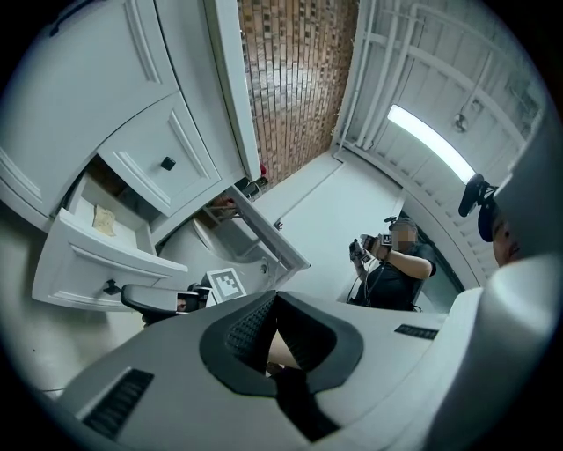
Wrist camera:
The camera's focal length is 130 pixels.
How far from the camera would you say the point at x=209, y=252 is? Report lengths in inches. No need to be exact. 25
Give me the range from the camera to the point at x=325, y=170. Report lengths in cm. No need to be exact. 159
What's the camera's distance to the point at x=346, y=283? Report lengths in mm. 1037
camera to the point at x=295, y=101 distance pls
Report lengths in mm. 836
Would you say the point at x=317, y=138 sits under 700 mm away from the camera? no
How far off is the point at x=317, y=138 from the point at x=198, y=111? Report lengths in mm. 1549
